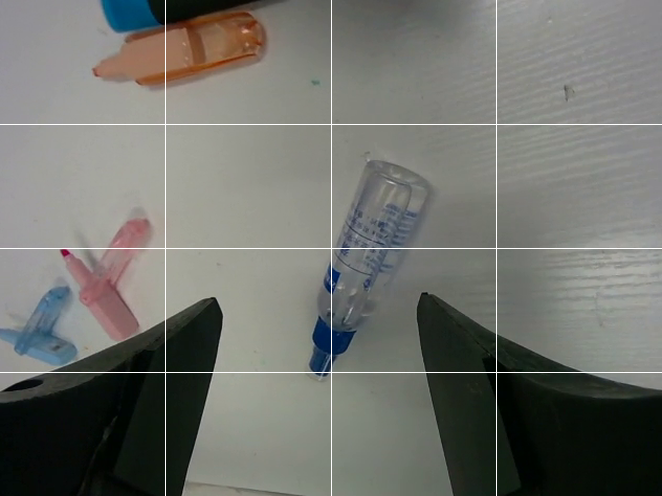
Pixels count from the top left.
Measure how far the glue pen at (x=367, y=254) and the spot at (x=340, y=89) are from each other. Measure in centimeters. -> 8.2
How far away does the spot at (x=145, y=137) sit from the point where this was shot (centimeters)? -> 25.6
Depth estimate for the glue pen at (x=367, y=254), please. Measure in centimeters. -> 19.5
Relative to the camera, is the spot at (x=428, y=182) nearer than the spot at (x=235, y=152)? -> yes
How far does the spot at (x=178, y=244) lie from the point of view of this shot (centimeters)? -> 27.6
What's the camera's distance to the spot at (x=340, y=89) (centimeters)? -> 20.1
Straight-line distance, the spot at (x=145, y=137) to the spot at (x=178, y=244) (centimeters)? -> 7.0
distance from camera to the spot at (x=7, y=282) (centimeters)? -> 37.1
